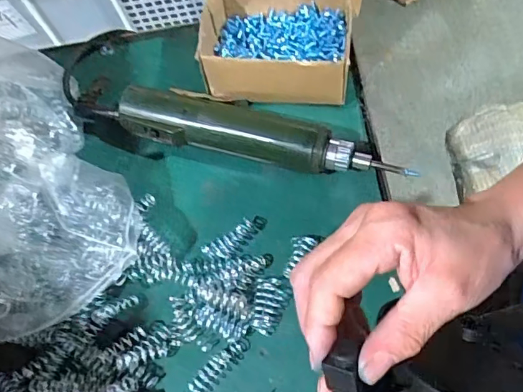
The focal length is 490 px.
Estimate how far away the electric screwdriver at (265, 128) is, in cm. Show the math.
Opposite edges: (72, 103), (415, 173)
Actual span across the view ≈ 30.4 cm
Span in the image = √((415 - 72)² + (173 - 103)²) = 350 px
Depth = focal length · actual span / span in the image = 490 · 30.4 / 350 = 42.6 cm
